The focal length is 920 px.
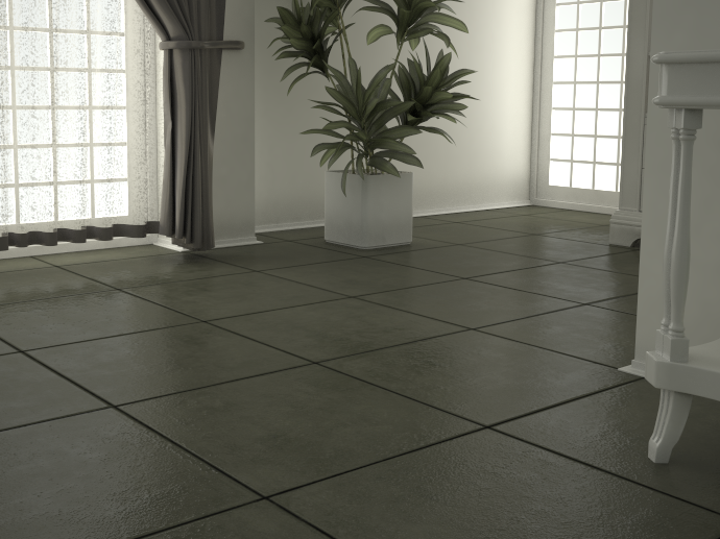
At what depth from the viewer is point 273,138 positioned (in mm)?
4873

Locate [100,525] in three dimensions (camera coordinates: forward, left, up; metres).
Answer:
(1.55, 0.43, -0.43)

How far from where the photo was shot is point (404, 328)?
9.47 ft

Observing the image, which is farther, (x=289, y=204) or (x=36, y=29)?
(x=289, y=204)

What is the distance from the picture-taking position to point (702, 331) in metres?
2.32

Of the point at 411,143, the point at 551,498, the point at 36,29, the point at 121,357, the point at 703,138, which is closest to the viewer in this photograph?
the point at 551,498

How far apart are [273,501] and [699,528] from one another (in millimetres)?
725

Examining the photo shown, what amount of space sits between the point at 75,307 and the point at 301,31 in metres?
1.86

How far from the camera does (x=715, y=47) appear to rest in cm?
220

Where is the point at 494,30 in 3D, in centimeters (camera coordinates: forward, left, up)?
(585, -86, 153)

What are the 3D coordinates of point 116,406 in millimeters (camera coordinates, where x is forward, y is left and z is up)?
(2137, 563, -315)

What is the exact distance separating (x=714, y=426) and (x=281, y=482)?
3.24ft

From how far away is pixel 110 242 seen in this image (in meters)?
4.29

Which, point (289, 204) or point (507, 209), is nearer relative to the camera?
point (289, 204)

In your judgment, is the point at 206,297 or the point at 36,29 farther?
the point at 36,29

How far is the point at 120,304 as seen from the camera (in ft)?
10.3

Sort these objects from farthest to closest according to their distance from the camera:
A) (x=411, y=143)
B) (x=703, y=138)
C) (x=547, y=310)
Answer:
(x=411, y=143) → (x=547, y=310) → (x=703, y=138)

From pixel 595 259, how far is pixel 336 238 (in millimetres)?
1226

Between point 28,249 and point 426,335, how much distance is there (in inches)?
82.3

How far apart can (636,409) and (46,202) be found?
2535 mm

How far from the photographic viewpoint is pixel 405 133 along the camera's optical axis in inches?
166

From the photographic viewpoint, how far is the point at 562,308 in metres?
3.21

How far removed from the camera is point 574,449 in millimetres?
1922
